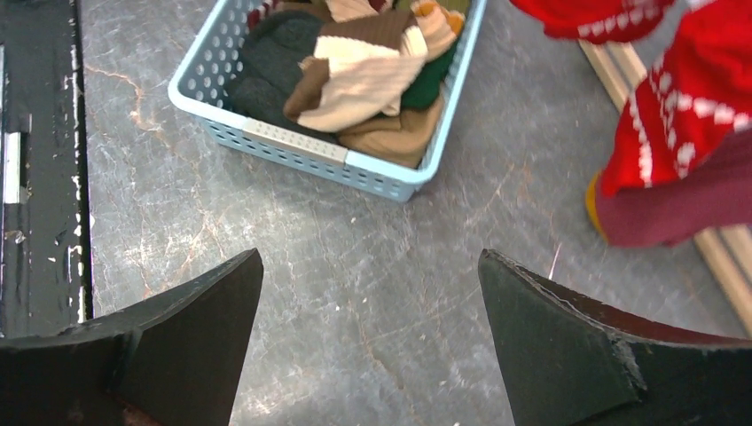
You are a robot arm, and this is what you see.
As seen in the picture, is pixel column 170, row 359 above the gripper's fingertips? no
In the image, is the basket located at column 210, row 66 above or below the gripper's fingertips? above
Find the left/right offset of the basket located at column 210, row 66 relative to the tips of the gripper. 0.135m to the left
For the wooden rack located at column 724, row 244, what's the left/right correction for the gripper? 0.326m to the right
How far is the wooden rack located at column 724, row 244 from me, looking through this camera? 0.352m
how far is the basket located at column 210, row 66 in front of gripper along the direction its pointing 0.215m
